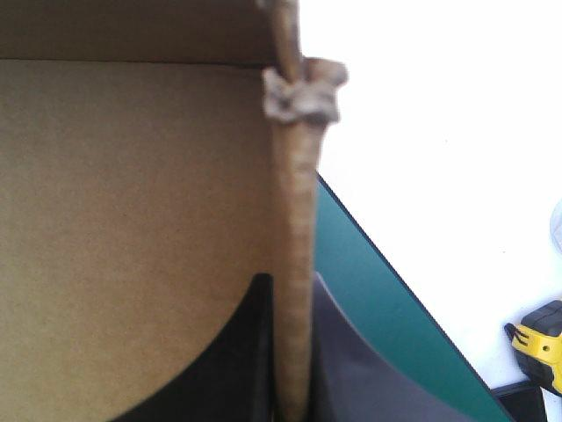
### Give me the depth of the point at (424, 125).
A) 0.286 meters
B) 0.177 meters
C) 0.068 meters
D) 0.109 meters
A) 0.286 meters

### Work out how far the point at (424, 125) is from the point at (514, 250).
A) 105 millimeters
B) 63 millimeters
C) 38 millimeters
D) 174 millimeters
A) 105 millimeters

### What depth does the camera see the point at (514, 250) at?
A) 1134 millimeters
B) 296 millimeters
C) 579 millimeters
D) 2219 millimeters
B) 296 millimeters

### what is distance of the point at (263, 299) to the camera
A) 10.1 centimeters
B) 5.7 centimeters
A) 10.1 centimeters

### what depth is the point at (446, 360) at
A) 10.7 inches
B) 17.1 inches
A) 10.7 inches

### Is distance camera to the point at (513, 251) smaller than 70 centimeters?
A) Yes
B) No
A) Yes

